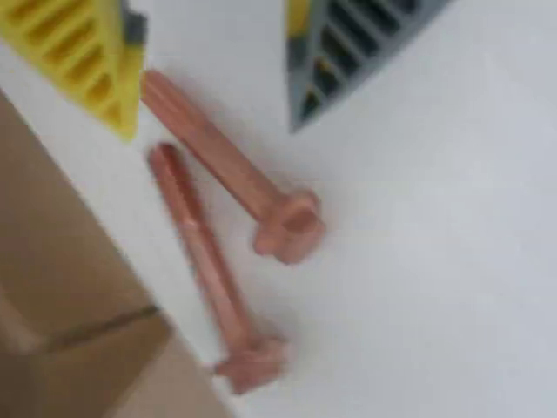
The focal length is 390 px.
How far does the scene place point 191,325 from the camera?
186mm

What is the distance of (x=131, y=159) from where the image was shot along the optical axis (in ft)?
0.596

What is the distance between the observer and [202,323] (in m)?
0.186

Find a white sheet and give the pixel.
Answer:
(435,260)
